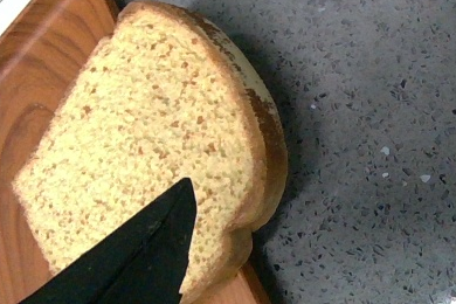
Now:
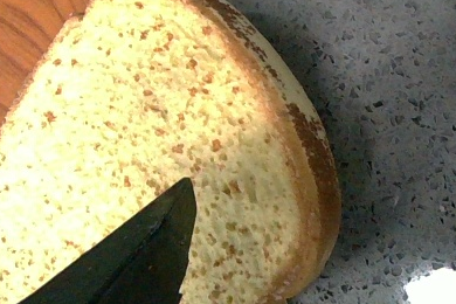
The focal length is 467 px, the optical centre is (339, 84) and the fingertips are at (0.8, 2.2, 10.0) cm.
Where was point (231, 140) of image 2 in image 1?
[209, 115]
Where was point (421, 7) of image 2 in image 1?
[352, 23]
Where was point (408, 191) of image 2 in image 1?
[344, 158]
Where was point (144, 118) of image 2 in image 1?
[152, 104]
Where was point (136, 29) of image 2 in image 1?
[148, 43]
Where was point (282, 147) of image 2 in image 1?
[241, 117]
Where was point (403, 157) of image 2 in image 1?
[340, 133]
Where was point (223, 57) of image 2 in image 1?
[205, 59]
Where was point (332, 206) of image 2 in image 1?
[278, 160]
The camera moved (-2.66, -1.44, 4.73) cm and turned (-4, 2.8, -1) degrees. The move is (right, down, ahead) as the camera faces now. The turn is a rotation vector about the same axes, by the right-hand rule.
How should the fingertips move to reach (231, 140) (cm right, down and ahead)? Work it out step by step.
In image 1: (209, 115)
Lens distortion: small
With the camera's turn undone = (209, 115) rotated by (4, -2.8, 1) degrees = (184, 80)
Shift in y = 80 - 140 = -60 px
Pixels from centre = 80 - 84 = -4 px
Depth = (focal length * move down - pixels from centre * move ahead) / shift = (467 * (-1.44) - (-4) * 4.73) / (-60) = (-672.48 - (-18.92)) / (-60) = -653.56 / (-60) = 10.9 cm
Right of the camera = (x - centre x) * depth / focal length = (231 - 339) * 10.9 / 467 = -2.5 cm
Down from the camera = (y - centre y) * depth / focal length = (140 - 84) * 10.9 / 467 = 1.3 cm
From the fingertips = (right, down, depth) - fingertips = (-2.5, 1.3, 10.9) - (0.8, 2.2, 10.0) = (-3.3, -0.9, 0.9) cm
Between the fingers? maybe
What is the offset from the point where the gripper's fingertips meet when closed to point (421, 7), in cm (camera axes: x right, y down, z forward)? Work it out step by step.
In image 1: (352, 23)
Lens distortion: small
With the camera's turn undone = (352, 23) rotated by (4, -2.8, 1) degrees = (331, -10)
Shift in x = 331 - 421 = -90 px
Pixels from centre = 331 - 339 = -8 px
Depth = (focal length * move right - pixels from centre * move ahead) / shift = (467 * (-2.66) - (-8) * 4.73) / (-90) = (-1242.22 - (-37.84)) / (-90) = -1204.38 / (-90) = 13.4 cm
Right of the camera = (x - centre x) * depth / focal length = (421 - 339) * 13.4 / 467 = 2.4 cm
Down from the camera = (y - centre y) * depth / focal length = (7 - 84) * 13.4 / 467 = -2.2 cm
From the fingertips = (right, down, depth) - fingertips = (2.4, -2.2, 13.4) - (0.8, 2.2, 10.0) = (1.6, -4.4, 3.4) cm
Between the fingers? no
